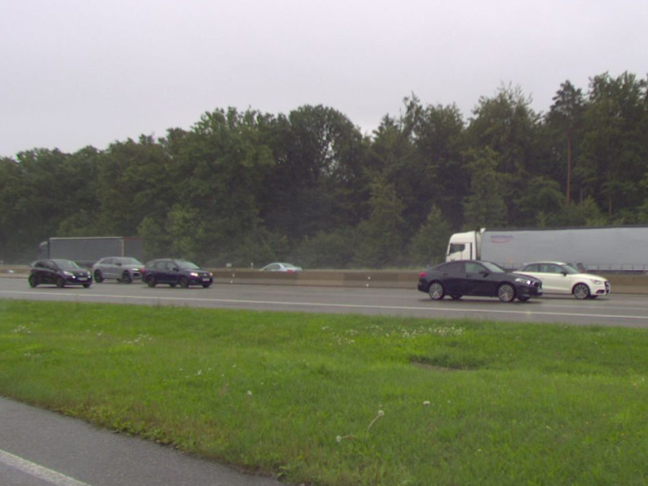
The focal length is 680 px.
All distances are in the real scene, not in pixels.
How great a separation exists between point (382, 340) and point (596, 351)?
4.05 metres

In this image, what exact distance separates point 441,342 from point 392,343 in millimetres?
925

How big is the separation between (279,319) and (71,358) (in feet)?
19.4

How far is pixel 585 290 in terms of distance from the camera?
2515 centimetres

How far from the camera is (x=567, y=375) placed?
30.9 feet

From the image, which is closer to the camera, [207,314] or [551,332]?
[551,332]

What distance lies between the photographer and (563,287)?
2524cm

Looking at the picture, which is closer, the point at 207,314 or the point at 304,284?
the point at 207,314

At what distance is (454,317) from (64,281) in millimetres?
27071

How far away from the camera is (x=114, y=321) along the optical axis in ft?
59.7

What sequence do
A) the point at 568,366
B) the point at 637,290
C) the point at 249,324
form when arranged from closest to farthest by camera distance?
1. the point at 568,366
2. the point at 249,324
3. the point at 637,290

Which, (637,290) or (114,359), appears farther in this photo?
(637,290)

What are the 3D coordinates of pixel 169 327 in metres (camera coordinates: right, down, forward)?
(-3.60, 1.95, 16.72)

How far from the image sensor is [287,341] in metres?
13.7

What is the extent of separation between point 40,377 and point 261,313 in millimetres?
8420

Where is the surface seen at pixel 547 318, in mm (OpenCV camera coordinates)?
(5241, 1731, 15535)

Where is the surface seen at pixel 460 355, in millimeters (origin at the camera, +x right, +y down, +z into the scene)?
(2354, 1871, 11501)

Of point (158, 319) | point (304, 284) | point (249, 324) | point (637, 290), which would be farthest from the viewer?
point (304, 284)

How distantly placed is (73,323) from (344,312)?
710 cm

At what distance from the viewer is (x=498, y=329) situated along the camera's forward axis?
515 inches

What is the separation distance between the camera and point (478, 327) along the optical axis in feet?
43.9

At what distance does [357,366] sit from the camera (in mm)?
10058

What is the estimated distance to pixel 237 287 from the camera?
1737 inches
